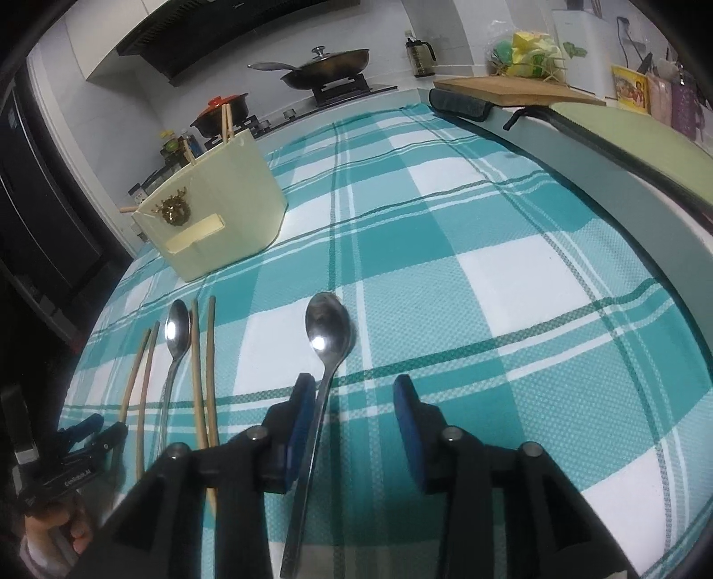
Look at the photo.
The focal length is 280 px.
How far is pixel <533, 189> away from the dark pouch @ <461, 104>? Use metres. -> It comes to 0.252 meters.
Need depth of pixel <118, 267> from the camera. Use metres. -> Depth: 0.755 meters.
Would you say the dark pouch @ <461, 104> sits under 0.6 meters away from the camera? -> Yes
In the actual world, pixel <211, 177> is how far from pixel <228, 220>? Use metres. -> Estimated: 0.052 meters.
Which has more distance from the camera: pixel <501, 134> or pixel <533, 189>? -> That would be pixel <501, 134>.
